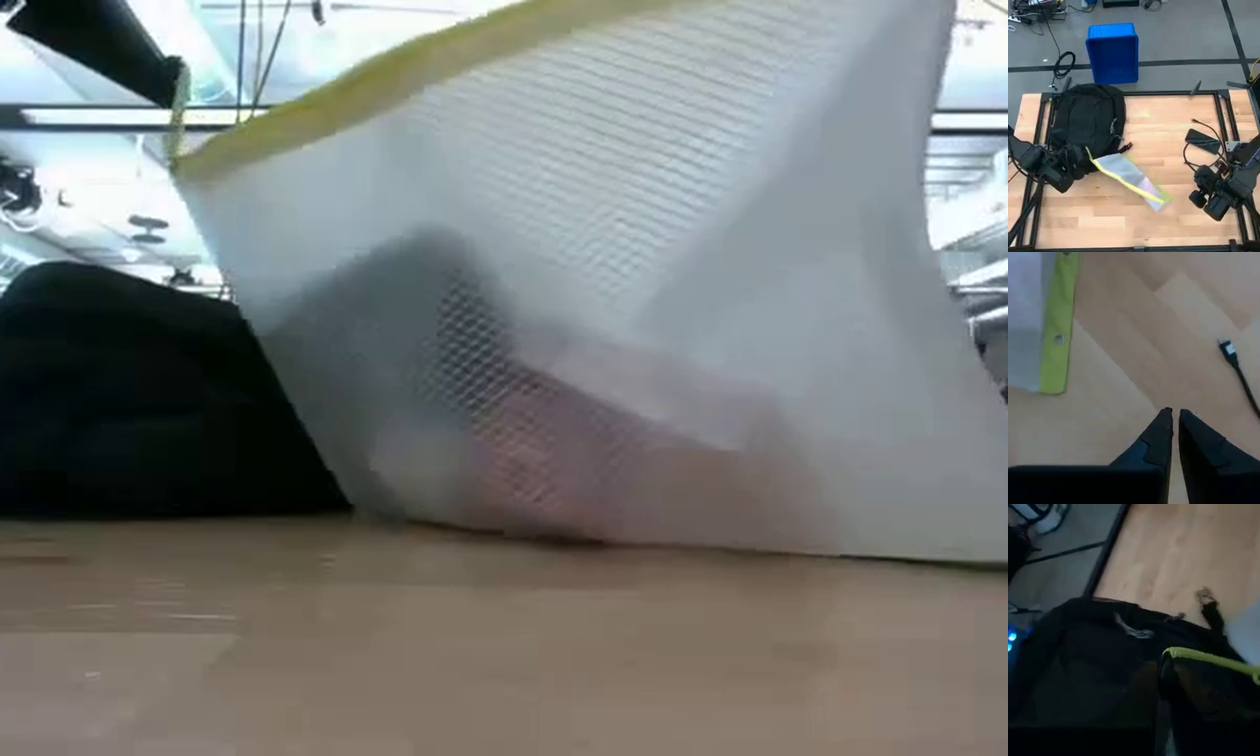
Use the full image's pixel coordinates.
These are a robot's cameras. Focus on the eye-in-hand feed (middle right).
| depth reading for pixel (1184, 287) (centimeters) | 25.4 |
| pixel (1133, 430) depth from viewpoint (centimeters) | 22.8 |
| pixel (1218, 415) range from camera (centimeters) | 22.7 |
